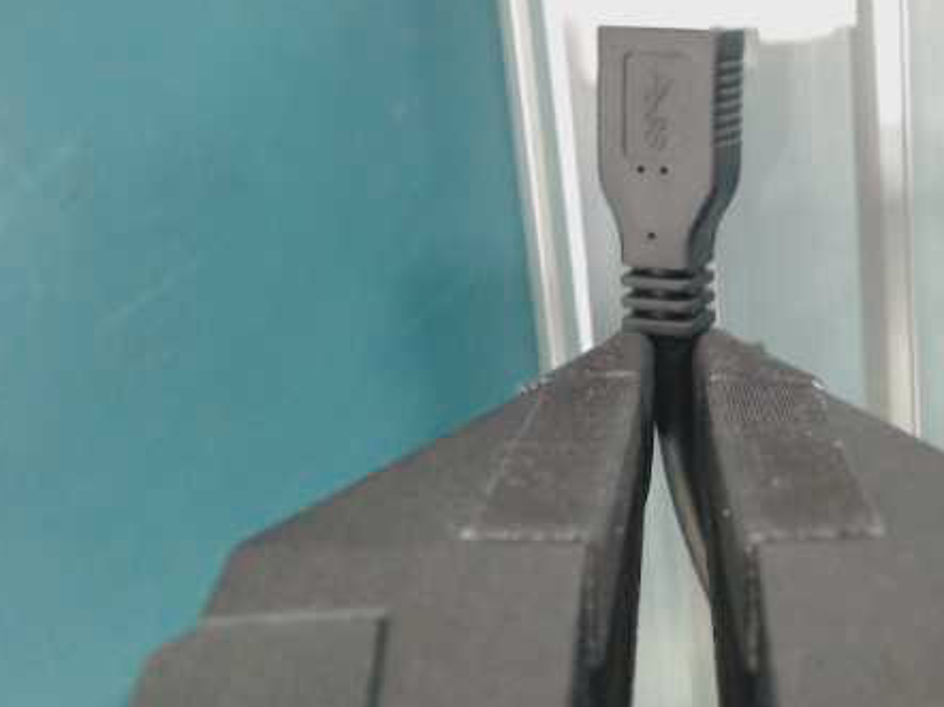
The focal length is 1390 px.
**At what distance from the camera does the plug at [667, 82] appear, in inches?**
5.3 inches.

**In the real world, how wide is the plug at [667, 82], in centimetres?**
1.3 centimetres.

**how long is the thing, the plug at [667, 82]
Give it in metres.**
0.030 metres.

